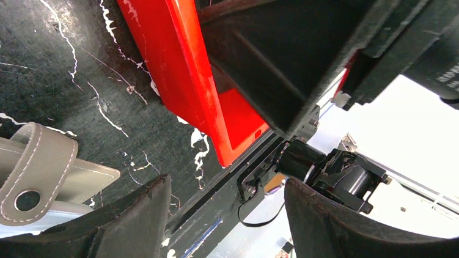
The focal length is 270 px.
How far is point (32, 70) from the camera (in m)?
0.14
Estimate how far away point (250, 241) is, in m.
0.56
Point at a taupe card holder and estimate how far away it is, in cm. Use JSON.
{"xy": [30, 170], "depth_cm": 10.8}
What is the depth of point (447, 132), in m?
0.51
